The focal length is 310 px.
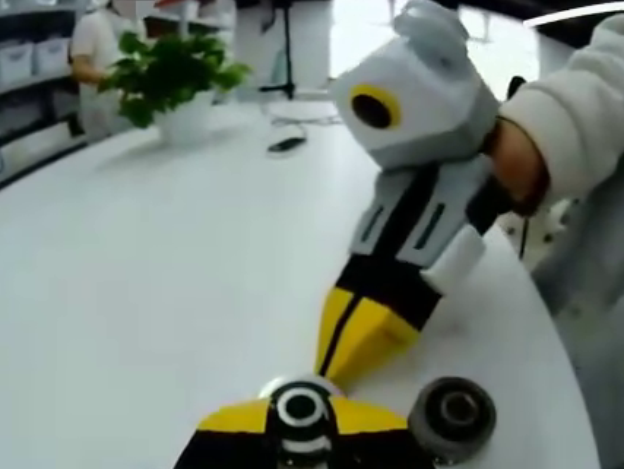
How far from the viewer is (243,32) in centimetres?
422.1

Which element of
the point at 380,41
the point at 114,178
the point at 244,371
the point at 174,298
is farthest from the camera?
the point at 380,41

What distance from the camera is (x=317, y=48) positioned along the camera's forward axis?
4.389 meters

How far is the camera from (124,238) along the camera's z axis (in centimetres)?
28.5

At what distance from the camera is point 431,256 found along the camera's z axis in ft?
0.416

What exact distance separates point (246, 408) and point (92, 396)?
10.8 centimetres

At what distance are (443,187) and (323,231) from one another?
0.161 meters

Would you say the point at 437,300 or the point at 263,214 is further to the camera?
the point at 263,214

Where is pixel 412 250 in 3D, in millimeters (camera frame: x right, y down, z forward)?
(46, 7, 137)

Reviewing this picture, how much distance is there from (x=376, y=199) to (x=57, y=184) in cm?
67.2

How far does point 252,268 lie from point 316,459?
6.27 inches

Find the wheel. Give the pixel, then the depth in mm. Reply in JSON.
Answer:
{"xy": [301, 409], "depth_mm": 117}

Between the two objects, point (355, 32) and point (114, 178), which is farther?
point (355, 32)

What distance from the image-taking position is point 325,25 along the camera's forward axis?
4220 mm

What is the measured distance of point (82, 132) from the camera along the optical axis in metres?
1.899

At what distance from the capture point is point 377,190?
0.192 metres

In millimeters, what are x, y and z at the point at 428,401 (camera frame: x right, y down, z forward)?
(53, 73, 117)

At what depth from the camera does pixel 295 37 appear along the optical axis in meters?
4.363
